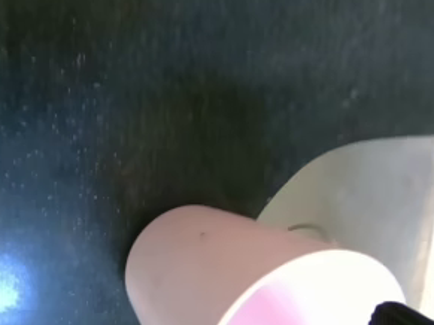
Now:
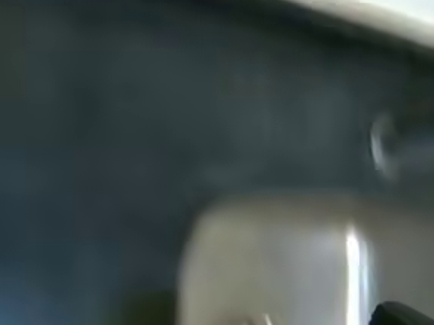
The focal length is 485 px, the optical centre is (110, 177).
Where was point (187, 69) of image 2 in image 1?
out of view
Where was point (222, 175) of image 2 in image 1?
[301, 117]
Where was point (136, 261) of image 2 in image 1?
hidden
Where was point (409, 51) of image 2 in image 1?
out of view
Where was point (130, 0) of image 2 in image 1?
out of view
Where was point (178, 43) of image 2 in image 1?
out of view
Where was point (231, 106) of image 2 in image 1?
out of view
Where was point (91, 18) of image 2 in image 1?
out of view
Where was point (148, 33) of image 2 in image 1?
out of view
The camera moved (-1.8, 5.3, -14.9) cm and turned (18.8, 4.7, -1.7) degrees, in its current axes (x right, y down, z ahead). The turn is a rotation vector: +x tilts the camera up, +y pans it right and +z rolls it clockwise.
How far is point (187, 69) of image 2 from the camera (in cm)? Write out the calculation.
Same point in image 1: out of view, so can't triangulate
Depth ≈ 37.6 cm
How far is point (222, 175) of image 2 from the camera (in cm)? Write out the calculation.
Same point in image 1: (301, 117)
Lens distortion: small
Without the rotation = (301, 117) rotated by (-18.8, -4.7, 1.7) degrees = (258, 282)
Disparity in y = 282 − 175 = 107 px
Pixels from centre = 282 − 177 = 105 px
Depth = (focal length × move down − pixels from centre × move ahead) / disparity = (485 × 5.3 − 105 × (-14.9)) / 107 = (2570.5 − (-1564.5)) / 107 = 4135 / 107 = 38.6 cm
